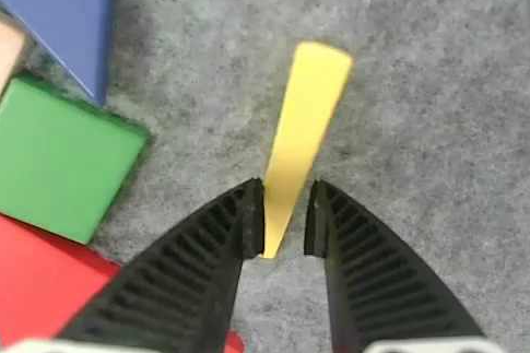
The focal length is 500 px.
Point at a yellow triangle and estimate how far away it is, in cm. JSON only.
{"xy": [303, 140], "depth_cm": 14.6}
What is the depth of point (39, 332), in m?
0.151
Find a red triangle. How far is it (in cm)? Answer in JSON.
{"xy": [38, 275], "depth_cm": 14.7}
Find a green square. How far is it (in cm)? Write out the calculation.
Location: (53, 159)
Endpoints: (25, 221), (80, 102)
Apparent span = √((80 − 25)² + (221 − 102)²) = 131 px
Real span ≈ 3.8 cm
Distance = focal length × real span ÷ apparent span = 500 × 3.8 ÷ 131 = 14.5 cm
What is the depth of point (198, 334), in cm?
8.1
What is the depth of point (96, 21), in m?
0.132
